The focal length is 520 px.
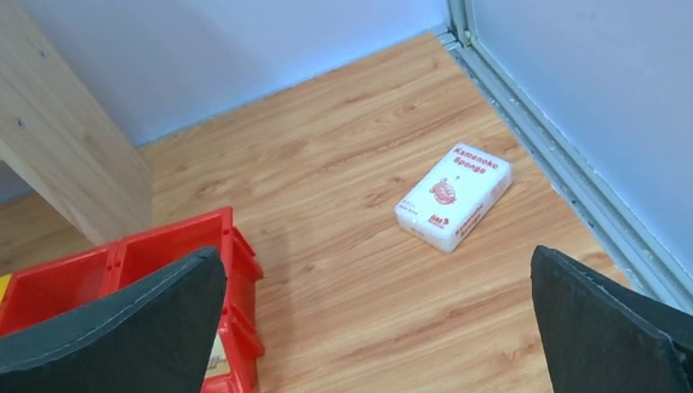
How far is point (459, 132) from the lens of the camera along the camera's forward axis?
1.989 ft

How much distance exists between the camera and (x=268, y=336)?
497 millimetres

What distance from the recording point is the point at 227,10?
70.9cm

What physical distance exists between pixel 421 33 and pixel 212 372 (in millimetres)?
574

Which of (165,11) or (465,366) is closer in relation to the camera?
(465,366)

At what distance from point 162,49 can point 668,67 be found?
2.007 ft

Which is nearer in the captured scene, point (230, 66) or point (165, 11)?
point (165, 11)

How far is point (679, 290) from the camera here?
0.406 meters

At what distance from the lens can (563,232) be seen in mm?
477

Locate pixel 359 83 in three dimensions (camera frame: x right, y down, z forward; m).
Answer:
(0.019, -0.159, 0.731)

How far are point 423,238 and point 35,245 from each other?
517 mm

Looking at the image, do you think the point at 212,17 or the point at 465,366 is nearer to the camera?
the point at 465,366

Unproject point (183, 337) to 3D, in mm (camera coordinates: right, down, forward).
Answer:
(-38, 33, 123)

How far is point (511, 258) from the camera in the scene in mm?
474

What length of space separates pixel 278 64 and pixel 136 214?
0.300 metres

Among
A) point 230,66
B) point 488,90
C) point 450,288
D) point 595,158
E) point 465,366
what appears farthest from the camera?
point 230,66

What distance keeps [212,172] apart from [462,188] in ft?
1.127

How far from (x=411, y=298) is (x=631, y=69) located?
271mm

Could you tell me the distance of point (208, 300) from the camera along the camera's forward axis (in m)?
0.141

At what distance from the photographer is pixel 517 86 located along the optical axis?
64.4 centimetres

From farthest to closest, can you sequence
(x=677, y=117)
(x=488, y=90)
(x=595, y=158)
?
(x=488, y=90), (x=595, y=158), (x=677, y=117)

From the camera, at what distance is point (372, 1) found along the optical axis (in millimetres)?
748

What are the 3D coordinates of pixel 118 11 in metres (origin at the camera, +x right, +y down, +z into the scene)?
(-0.290, -0.235, 0.678)
